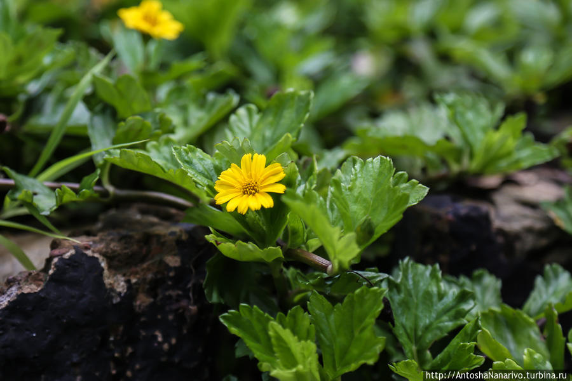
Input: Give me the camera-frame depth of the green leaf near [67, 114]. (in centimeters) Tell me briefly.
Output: Roughly 23.9 cm from the viewpoint.
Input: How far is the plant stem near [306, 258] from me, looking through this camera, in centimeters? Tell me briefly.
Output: 20.0 cm, roughly.
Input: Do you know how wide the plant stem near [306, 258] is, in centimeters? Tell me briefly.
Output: About 0.3 cm.
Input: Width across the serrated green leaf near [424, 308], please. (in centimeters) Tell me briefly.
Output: roughly 2.5 cm
